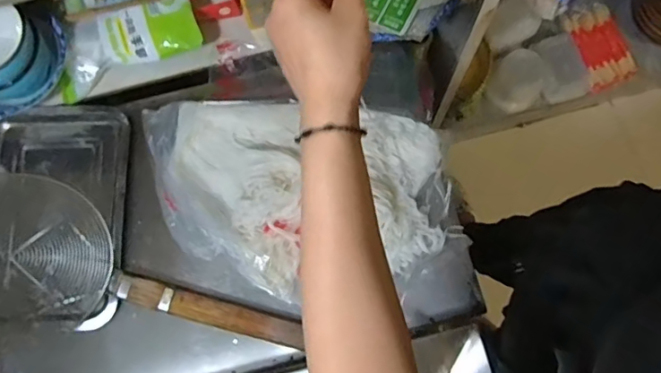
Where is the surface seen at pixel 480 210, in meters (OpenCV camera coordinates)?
(0.404, 0.064, 1.364)

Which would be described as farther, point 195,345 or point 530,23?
point 530,23

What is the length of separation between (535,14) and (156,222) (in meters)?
1.062

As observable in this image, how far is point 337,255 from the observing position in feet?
1.018

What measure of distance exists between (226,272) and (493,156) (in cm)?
95.2

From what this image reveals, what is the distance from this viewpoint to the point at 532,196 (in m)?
1.381

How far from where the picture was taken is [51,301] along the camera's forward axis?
25.49 inches

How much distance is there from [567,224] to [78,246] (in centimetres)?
58.2

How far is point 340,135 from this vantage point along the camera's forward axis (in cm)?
31.6

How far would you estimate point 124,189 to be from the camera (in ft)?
2.279

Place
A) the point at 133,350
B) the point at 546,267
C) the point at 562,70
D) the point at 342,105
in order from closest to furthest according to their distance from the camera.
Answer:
1. the point at 342,105
2. the point at 546,267
3. the point at 133,350
4. the point at 562,70

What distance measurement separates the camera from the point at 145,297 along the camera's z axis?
24.95 inches

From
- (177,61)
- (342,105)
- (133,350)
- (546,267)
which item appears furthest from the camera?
(177,61)

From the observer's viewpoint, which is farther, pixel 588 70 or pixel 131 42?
pixel 588 70

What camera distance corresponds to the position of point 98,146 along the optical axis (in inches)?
27.91

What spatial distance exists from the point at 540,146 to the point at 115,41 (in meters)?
1.130

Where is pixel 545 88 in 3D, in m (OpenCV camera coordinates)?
(0.511, -0.234, 1.207)

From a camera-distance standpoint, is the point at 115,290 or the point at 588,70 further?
the point at 588,70

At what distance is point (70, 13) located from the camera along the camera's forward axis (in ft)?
2.341

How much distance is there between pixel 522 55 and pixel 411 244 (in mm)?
740

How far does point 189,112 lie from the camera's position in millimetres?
689

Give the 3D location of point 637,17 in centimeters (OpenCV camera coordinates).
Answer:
(73.2, -40.3, 120.9)

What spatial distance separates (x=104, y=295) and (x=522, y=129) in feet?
3.782
